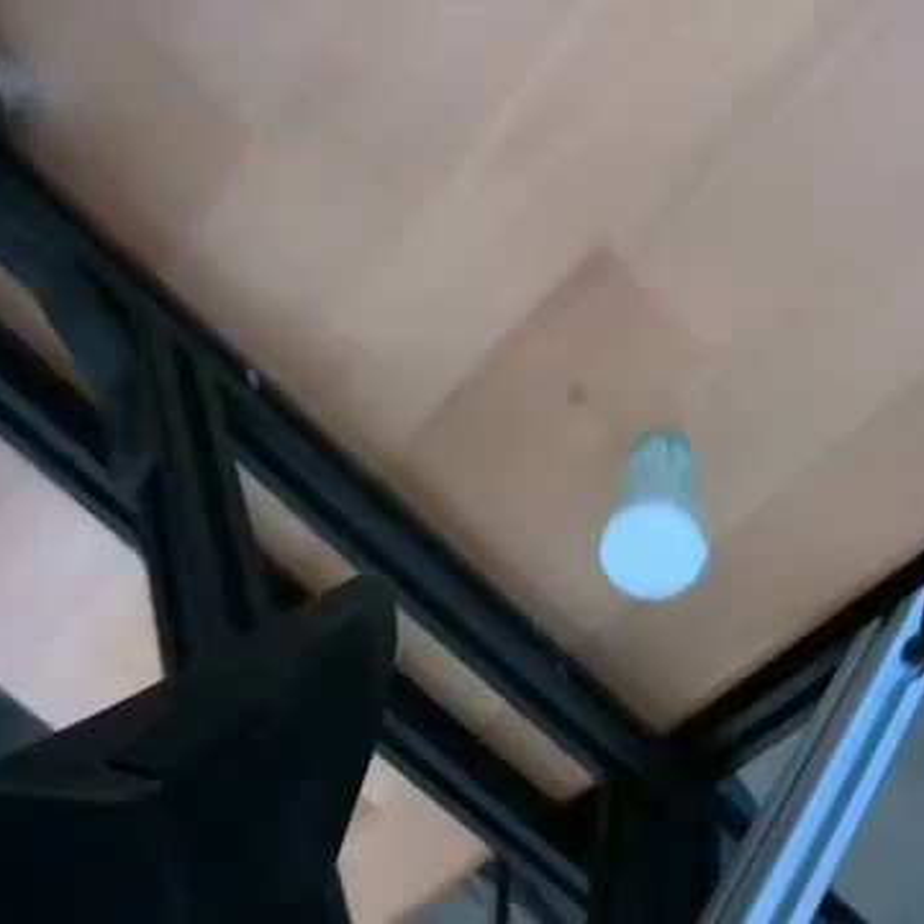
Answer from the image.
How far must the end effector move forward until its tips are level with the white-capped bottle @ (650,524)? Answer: 94 millimeters.
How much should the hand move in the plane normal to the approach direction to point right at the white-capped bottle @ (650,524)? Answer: Right 8 millimeters and down 28 millimeters.
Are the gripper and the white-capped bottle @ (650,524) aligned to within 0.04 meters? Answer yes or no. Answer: Yes.
